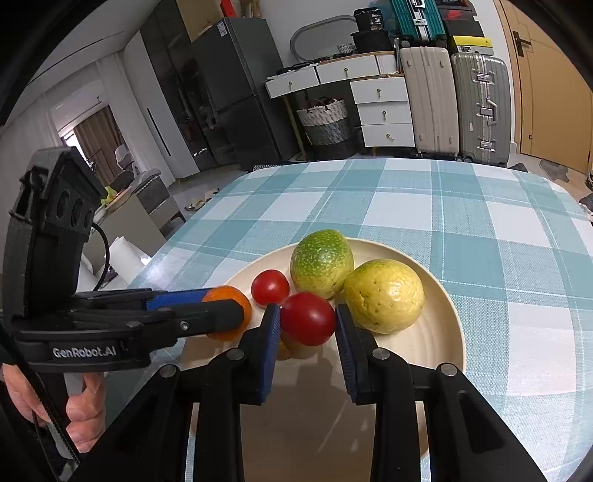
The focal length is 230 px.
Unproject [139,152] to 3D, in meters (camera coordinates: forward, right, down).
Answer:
(2.250, -2.300, -1.433)

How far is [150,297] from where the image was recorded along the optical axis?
0.143m

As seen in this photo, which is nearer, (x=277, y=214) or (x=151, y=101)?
(x=277, y=214)

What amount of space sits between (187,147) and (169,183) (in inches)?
31.02

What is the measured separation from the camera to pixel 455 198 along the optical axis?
229 millimetres

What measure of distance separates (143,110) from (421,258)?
3.553 m

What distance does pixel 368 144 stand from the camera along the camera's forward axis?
4.513ft

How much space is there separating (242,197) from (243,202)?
2.3 cm

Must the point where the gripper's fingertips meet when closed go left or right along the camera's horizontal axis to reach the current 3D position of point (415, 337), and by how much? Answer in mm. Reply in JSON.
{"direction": "right", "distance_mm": 71}

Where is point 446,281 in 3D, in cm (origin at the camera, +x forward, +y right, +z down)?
(16.1, 11.4, 2.1)

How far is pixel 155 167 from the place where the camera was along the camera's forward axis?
98.88 inches

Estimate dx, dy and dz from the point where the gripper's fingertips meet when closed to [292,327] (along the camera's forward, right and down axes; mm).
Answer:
(-17, -9, -1)

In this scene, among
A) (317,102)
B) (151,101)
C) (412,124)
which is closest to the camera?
(412,124)

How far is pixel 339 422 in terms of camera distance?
0.362 feet

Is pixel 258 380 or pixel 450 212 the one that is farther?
pixel 450 212

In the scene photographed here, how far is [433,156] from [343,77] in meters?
0.756

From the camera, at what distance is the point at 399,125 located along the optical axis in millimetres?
1173

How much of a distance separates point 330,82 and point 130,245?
4.671 feet

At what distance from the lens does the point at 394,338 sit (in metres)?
0.139

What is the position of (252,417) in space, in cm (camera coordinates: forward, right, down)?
(12.4, -3.8, 11.0)

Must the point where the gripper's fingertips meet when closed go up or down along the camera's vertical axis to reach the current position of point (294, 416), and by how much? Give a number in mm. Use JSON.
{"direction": "down", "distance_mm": 66}

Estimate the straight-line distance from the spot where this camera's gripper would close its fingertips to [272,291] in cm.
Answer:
5.6

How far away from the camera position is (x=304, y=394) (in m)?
0.131

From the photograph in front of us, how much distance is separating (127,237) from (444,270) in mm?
1237

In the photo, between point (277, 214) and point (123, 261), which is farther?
point (123, 261)

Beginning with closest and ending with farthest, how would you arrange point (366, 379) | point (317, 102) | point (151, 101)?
point (366, 379)
point (317, 102)
point (151, 101)

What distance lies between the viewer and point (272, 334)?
93mm
